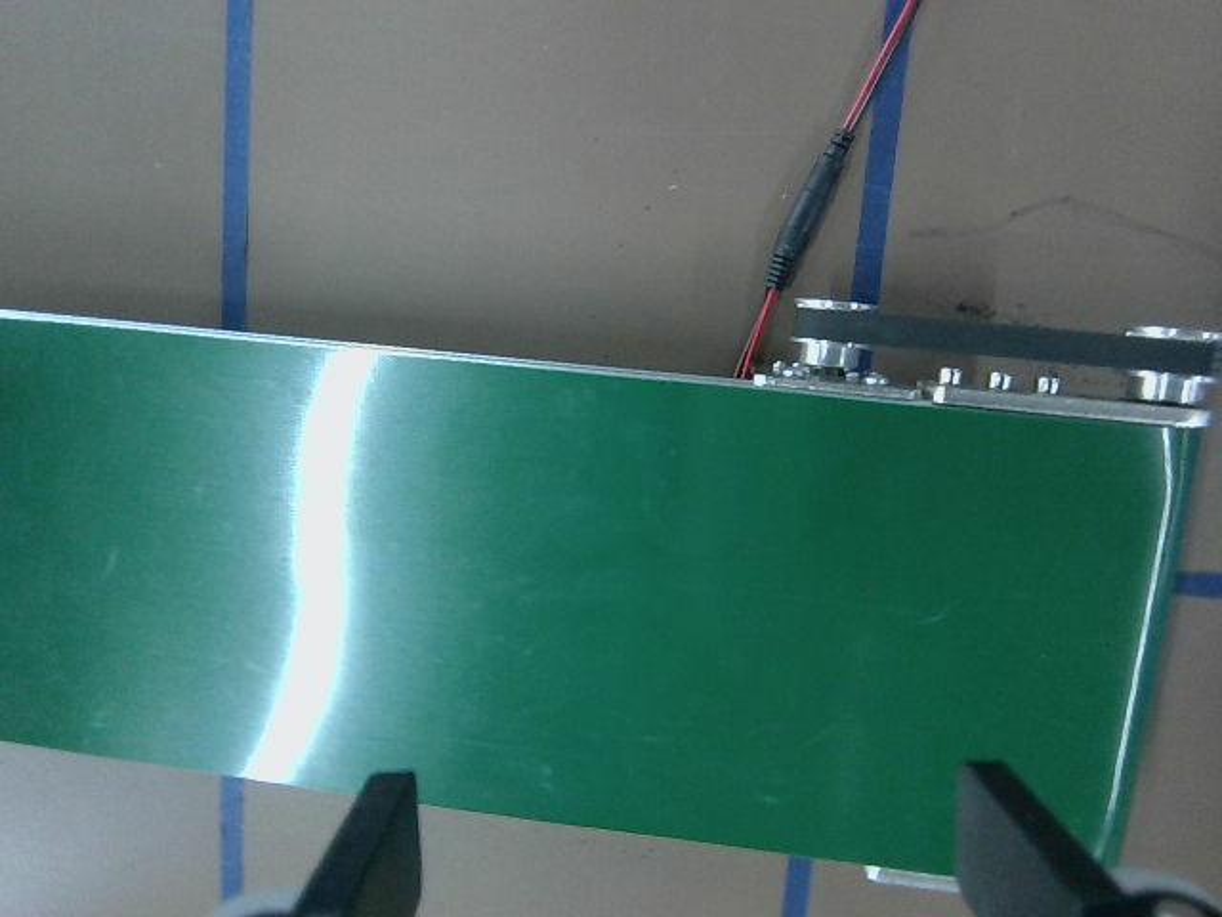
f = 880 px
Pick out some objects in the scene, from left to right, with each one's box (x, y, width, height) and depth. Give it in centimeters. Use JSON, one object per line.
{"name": "green conveyor belt", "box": [0, 315, 1197, 556], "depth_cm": 27.5}
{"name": "black cable connector", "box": [766, 130, 87, 160], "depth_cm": 31.4}

